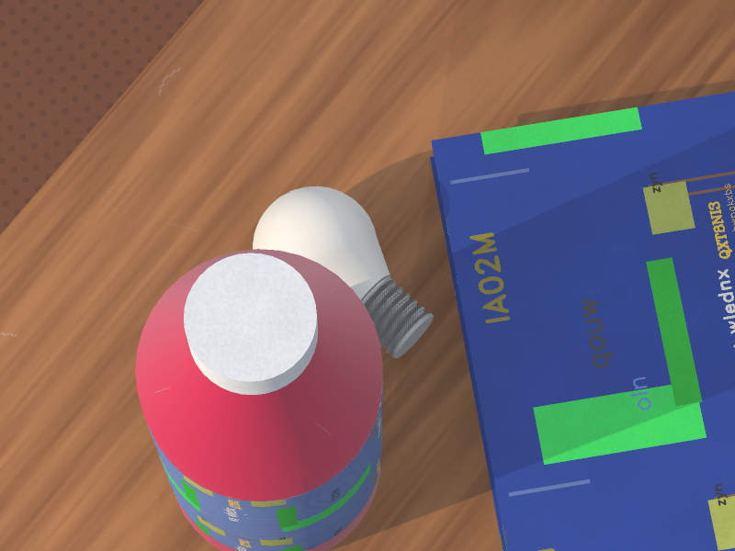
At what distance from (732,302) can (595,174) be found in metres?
0.053

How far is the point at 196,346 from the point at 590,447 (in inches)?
6.81

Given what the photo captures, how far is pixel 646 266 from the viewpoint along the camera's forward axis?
735mm

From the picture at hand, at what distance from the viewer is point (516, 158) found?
744mm

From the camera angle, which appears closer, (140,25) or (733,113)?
(733,113)

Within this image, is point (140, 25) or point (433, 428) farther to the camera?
point (140, 25)

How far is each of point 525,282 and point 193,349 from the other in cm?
17.3

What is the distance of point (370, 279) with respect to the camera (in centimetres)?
72.3

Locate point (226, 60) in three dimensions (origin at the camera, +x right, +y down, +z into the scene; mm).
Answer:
(-42, -64, 769)

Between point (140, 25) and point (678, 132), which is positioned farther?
point (140, 25)

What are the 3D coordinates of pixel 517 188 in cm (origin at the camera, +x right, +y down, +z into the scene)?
(4.3, -2.5, 74.1)

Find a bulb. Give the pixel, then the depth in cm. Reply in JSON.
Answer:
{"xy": [346, 253], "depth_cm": 72.0}

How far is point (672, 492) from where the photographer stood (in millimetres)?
717

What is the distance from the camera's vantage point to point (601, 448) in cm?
72.1

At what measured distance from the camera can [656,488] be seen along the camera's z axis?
0.718 metres

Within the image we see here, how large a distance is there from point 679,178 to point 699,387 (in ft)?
0.202

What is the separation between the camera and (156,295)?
0.750 meters

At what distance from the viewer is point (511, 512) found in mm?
716
